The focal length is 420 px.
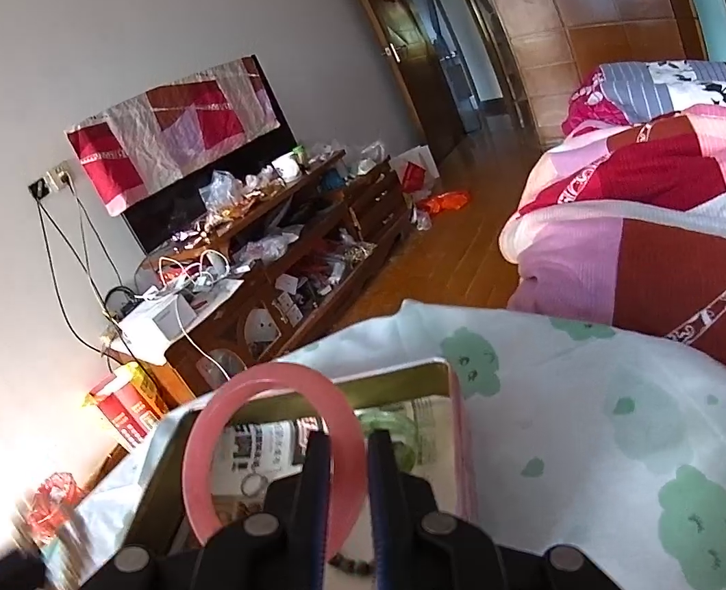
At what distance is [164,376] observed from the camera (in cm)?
115.3

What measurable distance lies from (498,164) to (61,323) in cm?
264.1

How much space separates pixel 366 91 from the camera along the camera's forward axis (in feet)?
8.303

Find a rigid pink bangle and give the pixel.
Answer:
(268, 458)

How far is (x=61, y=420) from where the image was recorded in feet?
3.743

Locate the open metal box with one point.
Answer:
(441, 379)

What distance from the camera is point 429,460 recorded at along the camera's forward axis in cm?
22.6

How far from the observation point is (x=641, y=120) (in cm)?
82.1

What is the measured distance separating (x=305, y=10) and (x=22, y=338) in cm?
230.6

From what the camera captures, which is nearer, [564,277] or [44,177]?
[564,277]

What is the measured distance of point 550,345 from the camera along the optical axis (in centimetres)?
26.0

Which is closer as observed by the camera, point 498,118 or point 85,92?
point 85,92

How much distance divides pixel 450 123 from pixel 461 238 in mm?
1933

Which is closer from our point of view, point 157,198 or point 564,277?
point 564,277

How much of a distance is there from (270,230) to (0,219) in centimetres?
102.2

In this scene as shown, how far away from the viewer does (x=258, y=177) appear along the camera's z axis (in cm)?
145.1

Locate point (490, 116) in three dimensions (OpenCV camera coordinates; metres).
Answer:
(1.333, -1.871, 3.963)

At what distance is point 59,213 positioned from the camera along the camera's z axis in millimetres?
1165

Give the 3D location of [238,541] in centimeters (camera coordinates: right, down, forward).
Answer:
(-2.4, 4.6, 6.7)
